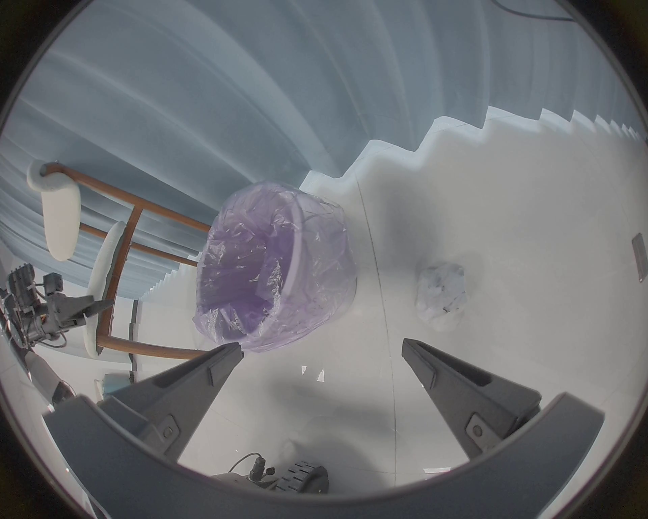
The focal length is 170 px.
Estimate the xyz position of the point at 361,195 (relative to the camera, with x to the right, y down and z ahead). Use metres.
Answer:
(0.098, -0.164, 0.420)

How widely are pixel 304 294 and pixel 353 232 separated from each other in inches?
10.77

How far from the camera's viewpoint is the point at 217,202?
1.612 feet

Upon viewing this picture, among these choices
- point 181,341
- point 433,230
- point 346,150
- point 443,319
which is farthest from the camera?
point 181,341

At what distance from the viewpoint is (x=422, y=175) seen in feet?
1.13

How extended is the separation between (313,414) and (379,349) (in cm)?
23.3

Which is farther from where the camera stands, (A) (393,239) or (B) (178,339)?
(B) (178,339)

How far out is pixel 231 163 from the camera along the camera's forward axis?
1.141 ft

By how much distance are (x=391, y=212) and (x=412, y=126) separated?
203 millimetres

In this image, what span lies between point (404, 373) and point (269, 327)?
26.9 cm

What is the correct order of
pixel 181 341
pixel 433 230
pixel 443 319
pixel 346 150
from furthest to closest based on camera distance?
pixel 181 341, pixel 346 150, pixel 433 230, pixel 443 319

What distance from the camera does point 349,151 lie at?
387 millimetres

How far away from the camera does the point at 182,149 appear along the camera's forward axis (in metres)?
0.34

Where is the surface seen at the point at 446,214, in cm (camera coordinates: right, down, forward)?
(24.9, -9.2, 29.9)

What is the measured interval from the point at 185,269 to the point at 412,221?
1.19 meters

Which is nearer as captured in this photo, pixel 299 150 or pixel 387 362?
pixel 387 362

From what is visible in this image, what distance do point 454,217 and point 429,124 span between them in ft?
0.90

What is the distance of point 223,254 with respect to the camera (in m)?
0.26

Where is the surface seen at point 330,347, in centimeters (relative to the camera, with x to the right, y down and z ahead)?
(1.7, 19.1, 35.6)

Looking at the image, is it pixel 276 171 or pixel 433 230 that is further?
pixel 276 171

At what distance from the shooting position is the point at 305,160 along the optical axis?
0.46 metres

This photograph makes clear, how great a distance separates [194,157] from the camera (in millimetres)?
376

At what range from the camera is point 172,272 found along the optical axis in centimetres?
103.8
